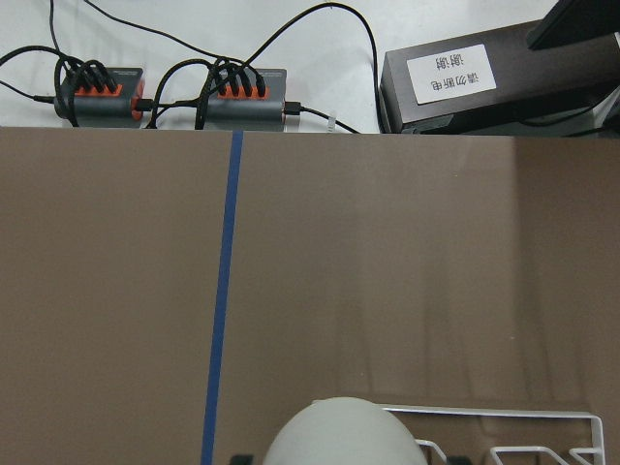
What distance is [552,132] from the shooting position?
0.497 metres

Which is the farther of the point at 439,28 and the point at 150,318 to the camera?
the point at 439,28

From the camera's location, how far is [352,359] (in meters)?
0.379

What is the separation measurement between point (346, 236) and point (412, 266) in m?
0.063

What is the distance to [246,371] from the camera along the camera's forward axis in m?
0.383

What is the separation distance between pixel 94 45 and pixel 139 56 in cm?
6.4

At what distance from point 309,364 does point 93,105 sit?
38.2 centimetres

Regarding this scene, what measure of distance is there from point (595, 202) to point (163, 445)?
16.68 inches

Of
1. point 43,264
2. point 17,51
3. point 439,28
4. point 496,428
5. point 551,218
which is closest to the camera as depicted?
point 496,428

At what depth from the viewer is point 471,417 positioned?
36.4 cm

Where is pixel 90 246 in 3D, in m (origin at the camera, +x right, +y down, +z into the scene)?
(-0.203, 0.014, 0.412)

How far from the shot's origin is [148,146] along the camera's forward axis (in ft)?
1.388

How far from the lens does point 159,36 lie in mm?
558

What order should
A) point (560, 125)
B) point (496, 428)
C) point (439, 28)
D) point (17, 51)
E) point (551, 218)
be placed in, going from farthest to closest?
point (439, 28)
point (560, 125)
point (17, 51)
point (551, 218)
point (496, 428)

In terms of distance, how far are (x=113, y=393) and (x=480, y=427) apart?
310 mm

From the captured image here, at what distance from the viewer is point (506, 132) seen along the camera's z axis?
49.3 cm

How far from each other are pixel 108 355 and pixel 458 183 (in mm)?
345

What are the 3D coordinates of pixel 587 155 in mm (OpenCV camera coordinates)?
(243, -67, 393)

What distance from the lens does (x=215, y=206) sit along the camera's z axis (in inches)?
16.11

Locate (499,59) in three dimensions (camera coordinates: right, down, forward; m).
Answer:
(0.189, -0.173, 0.450)

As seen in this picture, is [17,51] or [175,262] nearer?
[175,262]

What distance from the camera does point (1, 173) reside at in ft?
1.408
